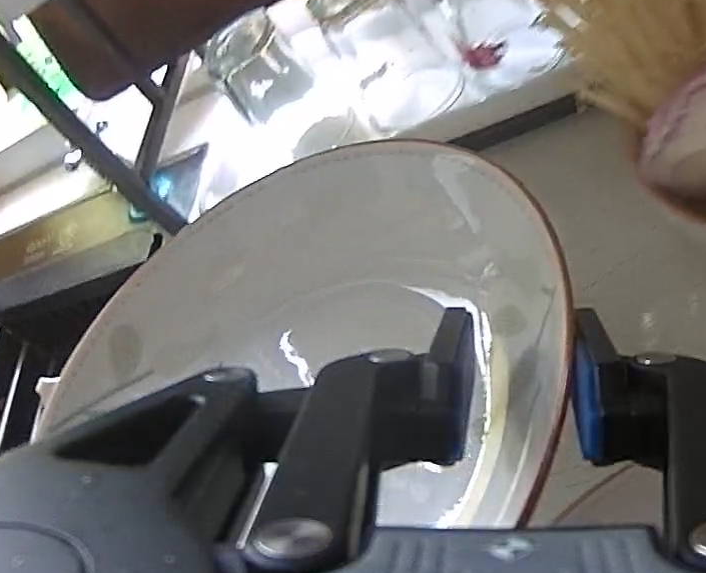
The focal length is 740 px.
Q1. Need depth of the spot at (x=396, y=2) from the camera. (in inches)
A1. Somewhere near 14.9 in.

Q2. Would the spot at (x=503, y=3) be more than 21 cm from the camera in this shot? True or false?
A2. true

